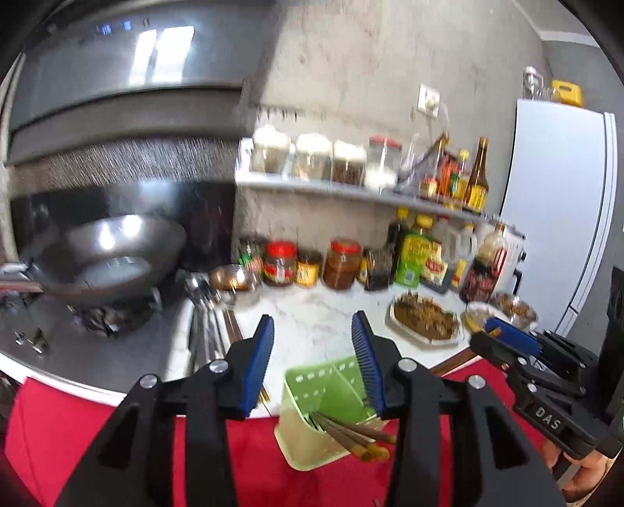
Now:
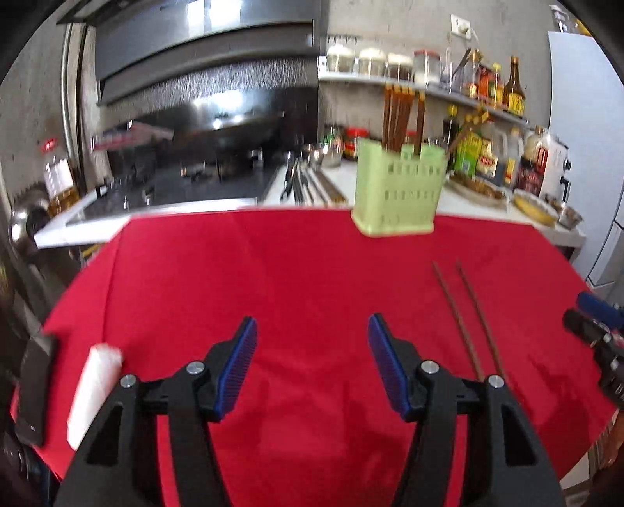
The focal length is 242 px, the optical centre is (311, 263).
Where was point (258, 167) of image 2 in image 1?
[156, 310]
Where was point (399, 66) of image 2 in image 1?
[347, 163]
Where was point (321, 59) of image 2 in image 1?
[245, 143]
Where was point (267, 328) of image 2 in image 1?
out of view
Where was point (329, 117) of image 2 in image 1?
[247, 224]
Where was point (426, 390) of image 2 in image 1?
on the gripper
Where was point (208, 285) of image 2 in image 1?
out of view
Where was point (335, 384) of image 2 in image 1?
out of view
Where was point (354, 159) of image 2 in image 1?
[276, 284]
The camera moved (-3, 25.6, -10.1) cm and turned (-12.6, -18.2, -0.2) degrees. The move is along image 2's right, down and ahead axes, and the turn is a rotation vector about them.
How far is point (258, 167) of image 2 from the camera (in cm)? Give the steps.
Same point in image 1: (156, 310)
Lens distortion: too large to triangulate
Depth by eye: about 63.3 cm
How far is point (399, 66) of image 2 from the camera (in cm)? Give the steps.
Same point in image 1: (347, 163)
Lens distortion: too large to triangulate
Depth by eye: about 50.9 cm
